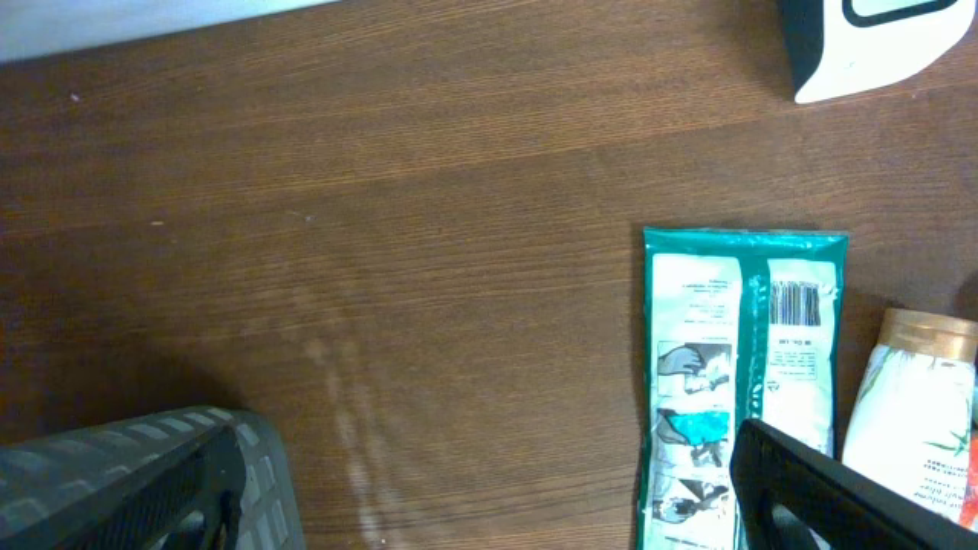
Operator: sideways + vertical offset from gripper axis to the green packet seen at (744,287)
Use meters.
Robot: right: 0.178, down: 0.087
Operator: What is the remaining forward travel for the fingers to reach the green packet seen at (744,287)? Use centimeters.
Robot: 23.7
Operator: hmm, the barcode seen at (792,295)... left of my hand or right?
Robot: right
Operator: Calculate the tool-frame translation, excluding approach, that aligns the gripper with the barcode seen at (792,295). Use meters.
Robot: right: 0.211, down: 0.092
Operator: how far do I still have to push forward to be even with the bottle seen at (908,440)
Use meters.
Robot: 0.169
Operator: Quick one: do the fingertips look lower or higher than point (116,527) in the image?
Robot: higher
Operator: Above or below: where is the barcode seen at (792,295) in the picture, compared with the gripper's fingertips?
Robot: above
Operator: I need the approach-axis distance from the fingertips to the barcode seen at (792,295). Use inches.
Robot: 9.2
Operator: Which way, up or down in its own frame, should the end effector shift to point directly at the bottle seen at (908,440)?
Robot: down
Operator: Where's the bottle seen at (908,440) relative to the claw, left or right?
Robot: right
